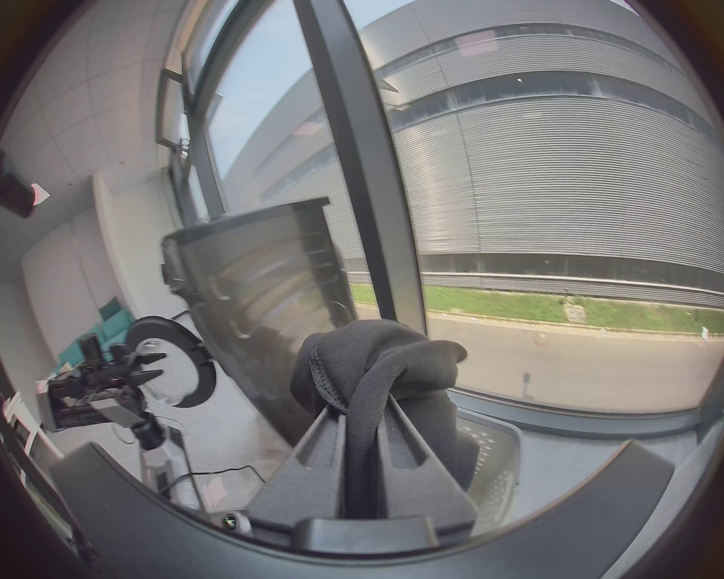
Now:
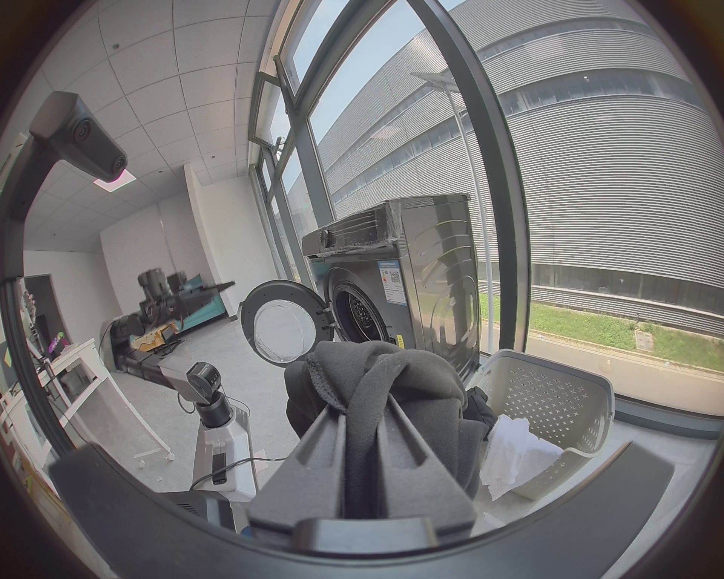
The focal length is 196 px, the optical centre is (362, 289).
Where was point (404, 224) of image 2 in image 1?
[267, 230]
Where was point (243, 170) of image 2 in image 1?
[154, 175]
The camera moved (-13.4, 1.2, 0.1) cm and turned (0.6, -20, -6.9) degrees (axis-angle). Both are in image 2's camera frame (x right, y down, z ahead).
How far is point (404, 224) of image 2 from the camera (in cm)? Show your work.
Same point in image 1: (267, 230)
Lens distortion: too large to triangulate
Estimated depth ≈ 42.0 cm
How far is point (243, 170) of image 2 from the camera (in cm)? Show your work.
Same point in image 1: (154, 175)
Lens distortion: too large to triangulate
Estimated depth ≈ 354.1 cm
